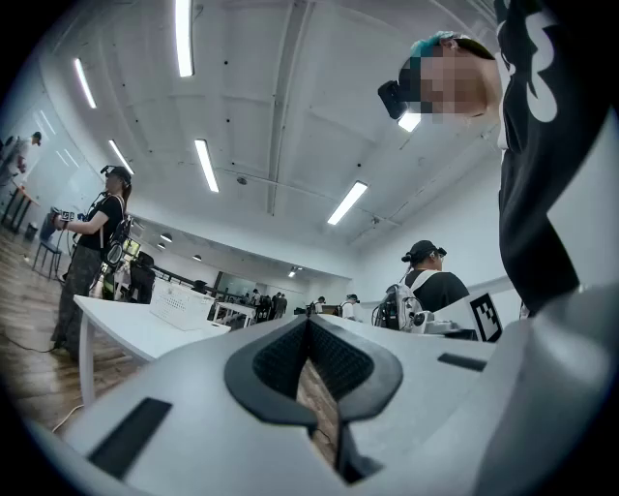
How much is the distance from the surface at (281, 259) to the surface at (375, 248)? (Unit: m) The straight-line distance between the surface at (281, 259) and the surface at (375, 248) is 2.524 m.
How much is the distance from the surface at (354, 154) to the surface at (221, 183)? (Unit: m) The straight-line distance between the surface at (354, 154) and the surface at (221, 183) is 3.383 m.
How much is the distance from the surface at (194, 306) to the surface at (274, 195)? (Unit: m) The straight-line distance between the surface at (194, 306) and the surface at (274, 195) is 3.134 m.
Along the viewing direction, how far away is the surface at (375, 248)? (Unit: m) The depth of the surface at (375, 248) is 3.684 m.
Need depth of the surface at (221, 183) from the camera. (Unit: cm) Relative to the camera, the surface at (221, 183) sits at a depth of 347.5 cm.
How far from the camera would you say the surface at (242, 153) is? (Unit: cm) The surface at (242, 153) appears at a camera distance of 265.7 cm.
